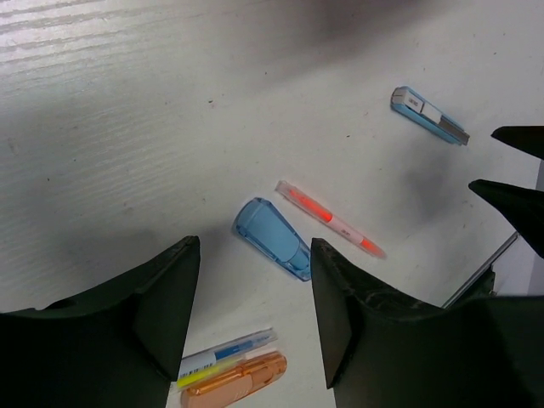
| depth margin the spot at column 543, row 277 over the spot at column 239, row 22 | 47.5 cm. |
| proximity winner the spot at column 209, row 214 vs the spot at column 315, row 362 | The spot at column 209, row 214. |
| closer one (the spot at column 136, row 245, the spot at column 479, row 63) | The spot at column 136, row 245. |
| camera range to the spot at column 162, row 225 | 18.0 cm. |
